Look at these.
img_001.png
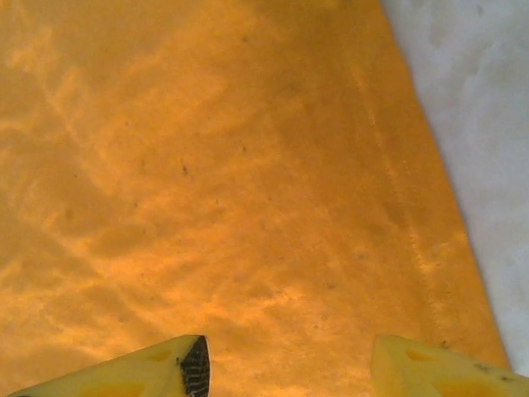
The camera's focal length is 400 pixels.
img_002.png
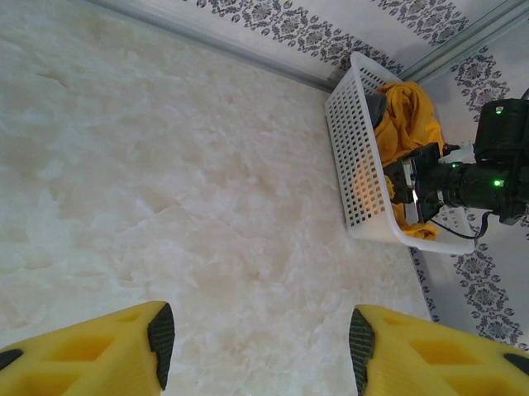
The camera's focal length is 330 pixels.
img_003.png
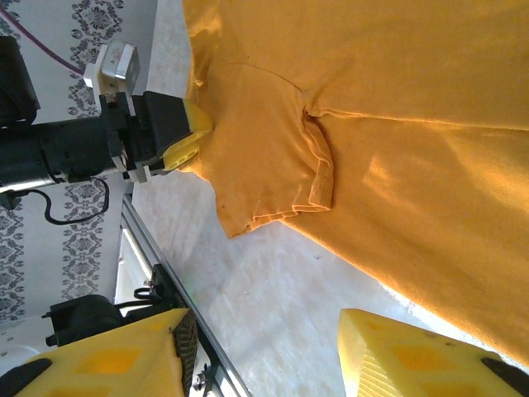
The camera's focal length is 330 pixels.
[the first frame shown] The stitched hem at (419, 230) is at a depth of 0.157 m.
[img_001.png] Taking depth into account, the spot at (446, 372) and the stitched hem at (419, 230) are 0.095 m apart.
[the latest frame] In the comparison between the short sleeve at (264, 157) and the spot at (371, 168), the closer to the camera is the spot at (371, 168).
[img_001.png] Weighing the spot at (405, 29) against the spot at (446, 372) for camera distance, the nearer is the spot at (446, 372).
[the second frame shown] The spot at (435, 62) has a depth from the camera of 0.671 m.
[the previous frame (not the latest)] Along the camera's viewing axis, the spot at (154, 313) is 0.082 m out.
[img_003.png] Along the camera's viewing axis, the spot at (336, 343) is 0.236 m out.
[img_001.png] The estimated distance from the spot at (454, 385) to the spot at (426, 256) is 0.095 m.
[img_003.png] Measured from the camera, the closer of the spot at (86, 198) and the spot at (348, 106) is the spot at (348, 106).
